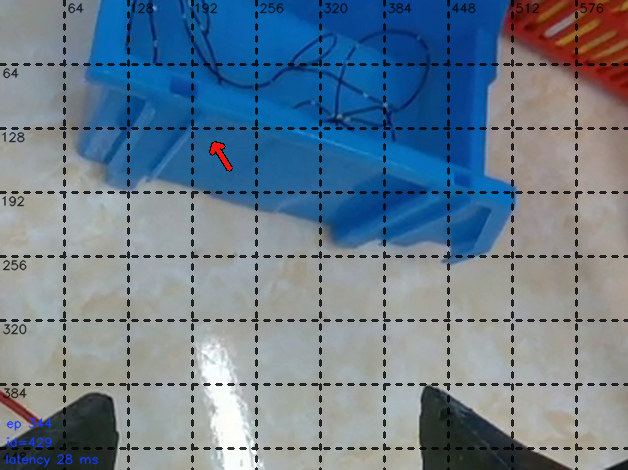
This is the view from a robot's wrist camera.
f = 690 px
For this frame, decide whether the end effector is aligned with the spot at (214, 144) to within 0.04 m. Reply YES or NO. NO
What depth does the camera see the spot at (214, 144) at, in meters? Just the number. 0.308
